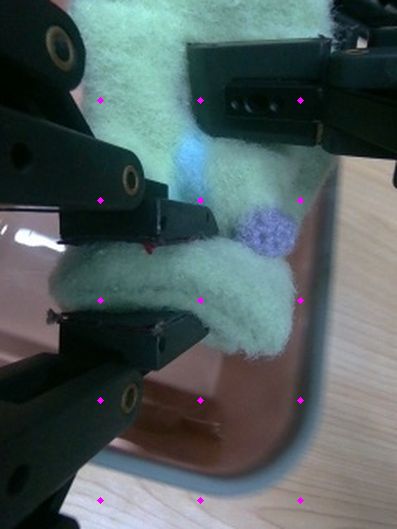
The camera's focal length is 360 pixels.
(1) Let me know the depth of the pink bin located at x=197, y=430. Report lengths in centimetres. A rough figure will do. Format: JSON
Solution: {"answer_cm": 19}
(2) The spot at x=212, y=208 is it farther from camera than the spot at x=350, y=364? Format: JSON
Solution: {"answer": false}
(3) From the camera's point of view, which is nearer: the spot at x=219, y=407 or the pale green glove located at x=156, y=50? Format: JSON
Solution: {"answer": "pale green glove located at x=156, y=50"}
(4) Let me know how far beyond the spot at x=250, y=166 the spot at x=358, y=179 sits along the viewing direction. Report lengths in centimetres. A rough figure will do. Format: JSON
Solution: {"answer_cm": 23}
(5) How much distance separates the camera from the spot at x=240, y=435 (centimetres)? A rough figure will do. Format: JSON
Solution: {"answer_cm": 16}
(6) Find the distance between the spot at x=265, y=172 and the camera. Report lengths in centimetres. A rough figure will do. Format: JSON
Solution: {"answer_cm": 9}
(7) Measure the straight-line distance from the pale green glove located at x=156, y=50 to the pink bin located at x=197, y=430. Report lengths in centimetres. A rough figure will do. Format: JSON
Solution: {"answer_cm": 17}
